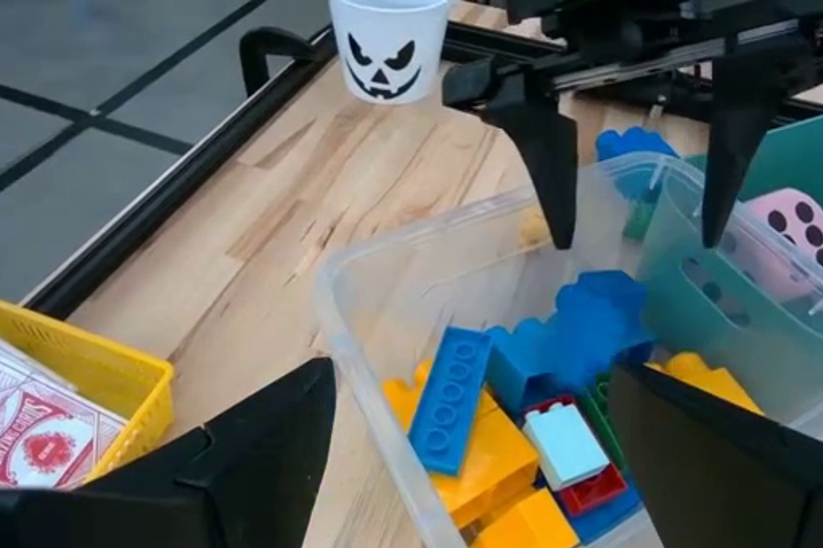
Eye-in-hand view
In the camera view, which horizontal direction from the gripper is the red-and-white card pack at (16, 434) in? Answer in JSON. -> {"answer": "left"}
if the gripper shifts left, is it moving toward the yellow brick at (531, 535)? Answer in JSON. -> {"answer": false}
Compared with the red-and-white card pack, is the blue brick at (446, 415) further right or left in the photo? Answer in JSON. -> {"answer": "right"}
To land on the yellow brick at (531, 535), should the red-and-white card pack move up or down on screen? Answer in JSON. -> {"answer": "down"}
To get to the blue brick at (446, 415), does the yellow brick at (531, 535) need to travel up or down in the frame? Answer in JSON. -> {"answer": "up"}
